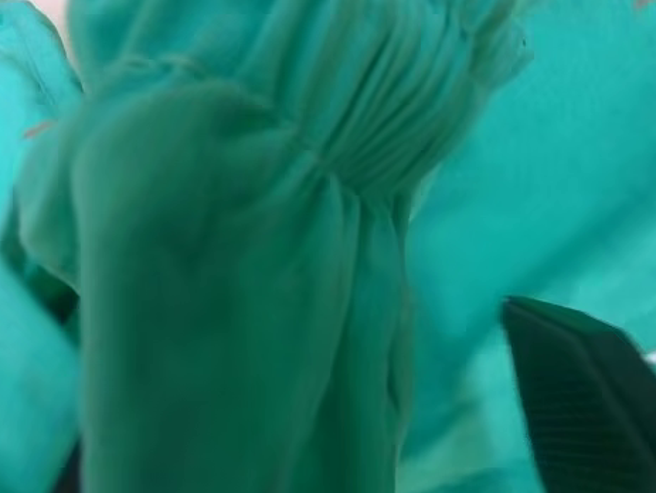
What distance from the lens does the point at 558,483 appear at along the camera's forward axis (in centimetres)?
7.9

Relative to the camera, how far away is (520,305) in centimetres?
9.2

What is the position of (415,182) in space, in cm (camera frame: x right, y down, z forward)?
(1.5, -1.1, 9.5)

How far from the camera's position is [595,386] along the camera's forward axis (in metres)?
0.069

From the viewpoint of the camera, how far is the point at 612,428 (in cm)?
6.6

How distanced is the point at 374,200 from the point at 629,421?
46 mm

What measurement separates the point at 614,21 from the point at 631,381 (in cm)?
12.4

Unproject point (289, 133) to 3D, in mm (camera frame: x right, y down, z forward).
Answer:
(-5, -15, 77)

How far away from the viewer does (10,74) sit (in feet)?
0.560

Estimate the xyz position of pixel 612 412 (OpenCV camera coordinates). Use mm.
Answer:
(34, 20, 66)

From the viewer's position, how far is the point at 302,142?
0.079m

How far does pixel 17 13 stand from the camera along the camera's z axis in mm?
184

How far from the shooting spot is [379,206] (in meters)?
0.089

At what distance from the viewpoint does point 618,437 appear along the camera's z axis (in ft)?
0.213
